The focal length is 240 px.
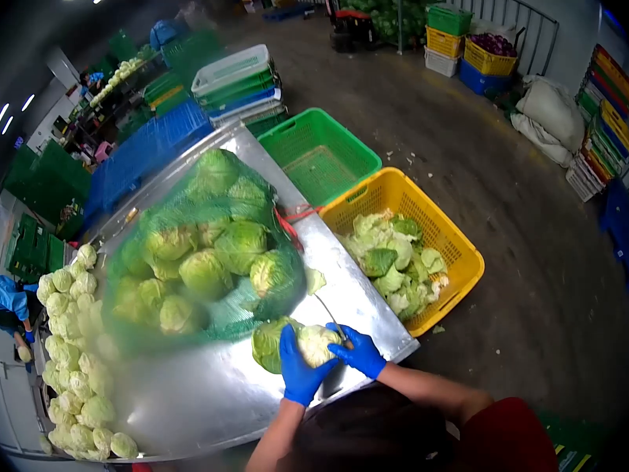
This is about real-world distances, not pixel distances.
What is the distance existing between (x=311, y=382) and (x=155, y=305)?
46.4 centimetres

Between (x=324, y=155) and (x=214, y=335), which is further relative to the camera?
(x=324, y=155)

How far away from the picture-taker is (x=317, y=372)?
0.42m

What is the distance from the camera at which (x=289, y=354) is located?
0.44 metres

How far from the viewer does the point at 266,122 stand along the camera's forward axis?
1.79 meters

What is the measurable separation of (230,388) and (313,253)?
46.2 centimetres

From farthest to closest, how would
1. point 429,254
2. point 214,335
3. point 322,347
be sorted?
point 429,254 > point 214,335 > point 322,347

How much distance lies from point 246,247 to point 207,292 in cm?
17.9

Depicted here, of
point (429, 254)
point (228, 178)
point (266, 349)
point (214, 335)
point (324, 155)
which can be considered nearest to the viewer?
point (214, 335)

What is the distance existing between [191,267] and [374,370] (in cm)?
51.2

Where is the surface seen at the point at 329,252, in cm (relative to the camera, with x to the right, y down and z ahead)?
(4.2, 4.4, 67.0)

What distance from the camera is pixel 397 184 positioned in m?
1.00

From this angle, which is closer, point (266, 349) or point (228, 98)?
point (266, 349)

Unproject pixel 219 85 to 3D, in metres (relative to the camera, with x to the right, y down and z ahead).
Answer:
(-0.646, -1.036, 1.336)

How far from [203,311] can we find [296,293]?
0.27m

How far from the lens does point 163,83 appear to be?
2260 mm

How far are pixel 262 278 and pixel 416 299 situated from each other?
602mm

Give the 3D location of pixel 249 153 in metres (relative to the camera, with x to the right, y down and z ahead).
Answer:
(-0.254, -0.322, 0.888)

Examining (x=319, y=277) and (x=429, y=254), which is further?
(x=429, y=254)

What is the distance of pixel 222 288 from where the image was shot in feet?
2.10

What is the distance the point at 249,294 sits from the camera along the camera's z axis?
0.67 m

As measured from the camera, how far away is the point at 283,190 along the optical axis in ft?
2.62

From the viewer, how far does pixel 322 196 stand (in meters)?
1.29
